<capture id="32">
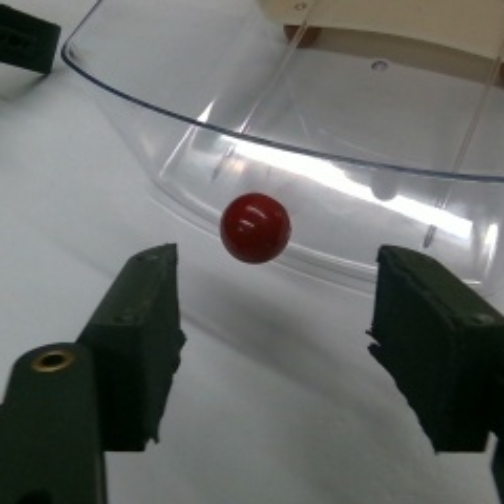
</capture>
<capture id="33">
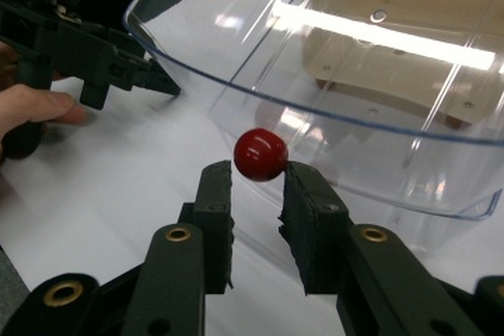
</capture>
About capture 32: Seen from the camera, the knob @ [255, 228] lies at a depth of 0.110m.
